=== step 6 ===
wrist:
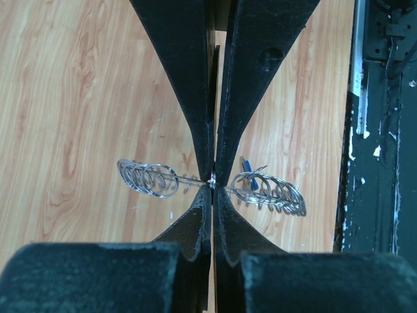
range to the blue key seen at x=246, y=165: 36.7 centimeters.
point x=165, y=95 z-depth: 39.3 centimeters.
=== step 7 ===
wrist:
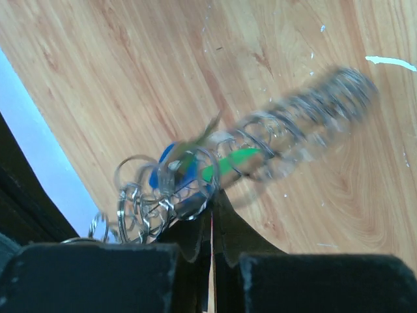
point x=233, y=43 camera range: 26.2 centimeters.
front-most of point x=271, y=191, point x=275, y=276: Point x=275, y=276.
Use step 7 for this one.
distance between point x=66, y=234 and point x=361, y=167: 23.5 centimeters.
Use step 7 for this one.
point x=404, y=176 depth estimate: 22.5 centimeters.
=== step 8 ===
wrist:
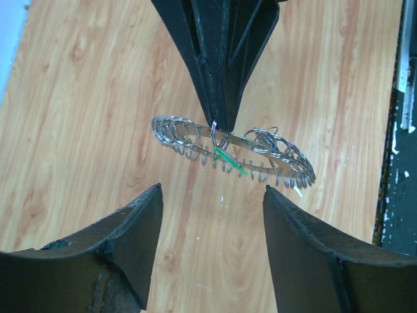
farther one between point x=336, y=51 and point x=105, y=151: Point x=105, y=151.
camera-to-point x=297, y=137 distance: 41.5 centimeters.
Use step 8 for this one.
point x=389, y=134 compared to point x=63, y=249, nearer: Point x=63, y=249.
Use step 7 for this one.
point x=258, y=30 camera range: 24.2 centimeters.
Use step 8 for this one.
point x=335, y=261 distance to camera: 6.3 centimeters.
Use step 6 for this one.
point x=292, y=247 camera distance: 35.6 centimeters.
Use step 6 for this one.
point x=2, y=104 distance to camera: 40.4 centimeters.
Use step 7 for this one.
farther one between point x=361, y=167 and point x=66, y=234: Point x=361, y=167.
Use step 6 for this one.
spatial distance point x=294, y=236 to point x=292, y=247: 1.3 centimeters.
